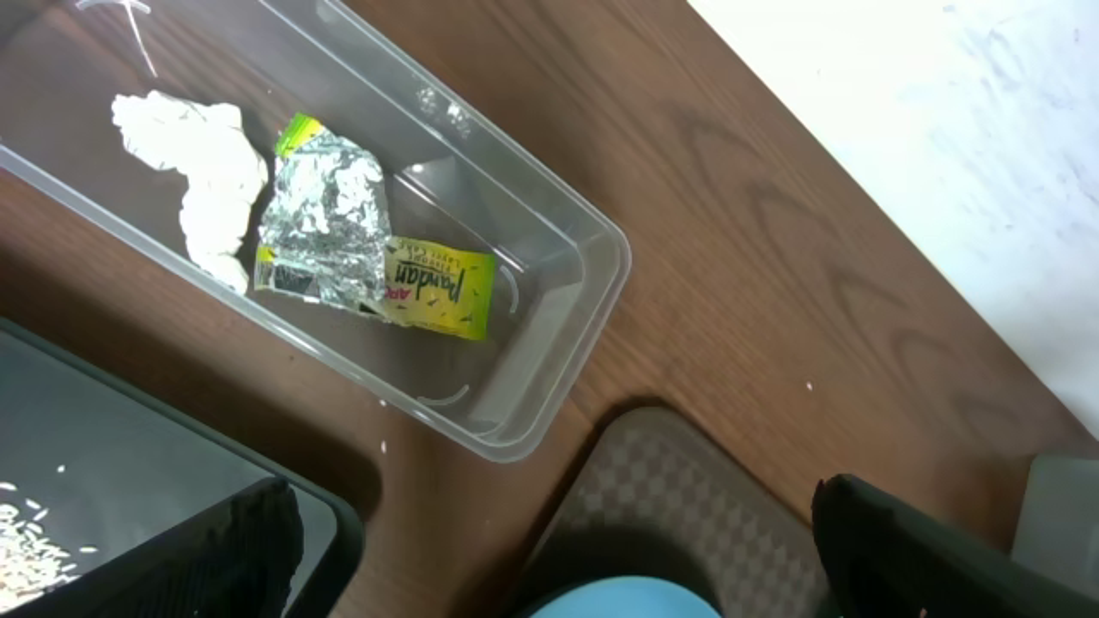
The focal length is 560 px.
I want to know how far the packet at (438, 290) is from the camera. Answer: 33.0 centimeters
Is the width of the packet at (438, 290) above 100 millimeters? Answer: no
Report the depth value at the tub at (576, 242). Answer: 30.6 centimeters
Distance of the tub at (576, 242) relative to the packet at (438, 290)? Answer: 8.7 centimeters
